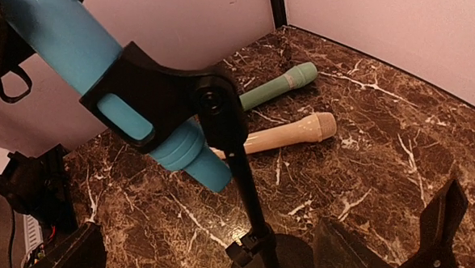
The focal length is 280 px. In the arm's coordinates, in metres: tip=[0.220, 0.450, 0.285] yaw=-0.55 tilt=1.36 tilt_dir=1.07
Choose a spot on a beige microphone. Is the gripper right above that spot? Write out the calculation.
Beige microphone: pixel (317, 126)
Where the gripper would land: below the image
Error right in the image ≈ 0.121 m
Error up in the image ≈ 0.257 m
Image right, in the arm's axes = (cos(yaw), sin(yaw)) = (cos(-0.55), sin(-0.55)) = (0.853, -0.523)
Image up, in the arm's axes = (-sin(yaw), cos(yaw)) = (0.523, 0.853)
Move = error right × image right + error up × image up = 0.121 × (0.853, -0.523) + 0.257 × (0.523, 0.853) = (0.238, 0.156) m
New position = tip + move = (0.220, 0.450) + (0.238, 0.156) = (0.458, 0.606) m
Distance to move = √(0.238² + 0.156²) = 0.285 m
Lined up (within 0.02 m)? 0.285 ≥ 0.02, so no
